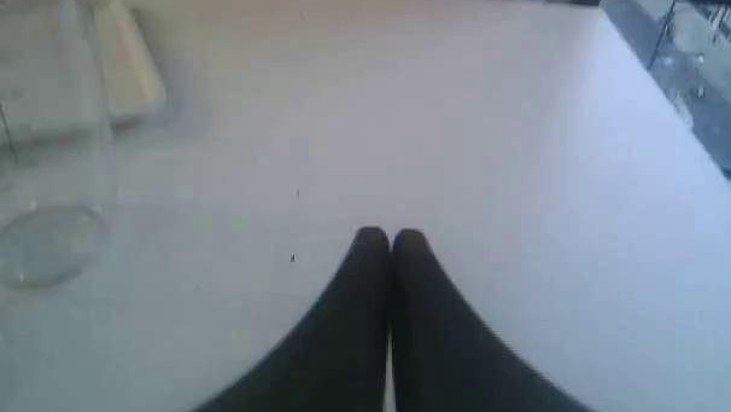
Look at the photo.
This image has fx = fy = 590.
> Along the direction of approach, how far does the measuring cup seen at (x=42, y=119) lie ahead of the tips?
I'd say 15.7 centimeters.
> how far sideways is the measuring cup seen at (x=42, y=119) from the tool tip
Approximately 15.4 centimeters left.
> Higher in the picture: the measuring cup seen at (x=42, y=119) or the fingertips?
In the picture, the measuring cup seen at (x=42, y=119) appears higher than the fingertips.
